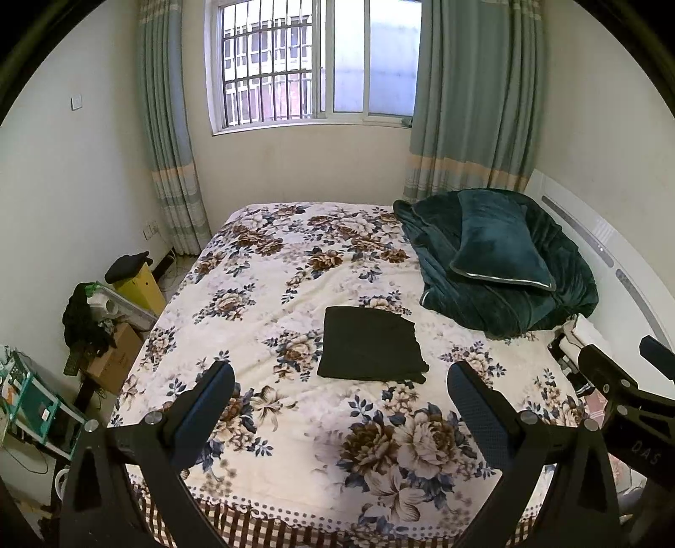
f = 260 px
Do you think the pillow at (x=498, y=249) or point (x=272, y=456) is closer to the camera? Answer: Point (x=272, y=456)
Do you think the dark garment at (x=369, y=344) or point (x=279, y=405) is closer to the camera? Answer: Point (x=279, y=405)
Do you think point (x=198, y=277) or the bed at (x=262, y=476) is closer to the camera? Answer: The bed at (x=262, y=476)
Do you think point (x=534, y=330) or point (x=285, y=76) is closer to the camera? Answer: Point (x=534, y=330)
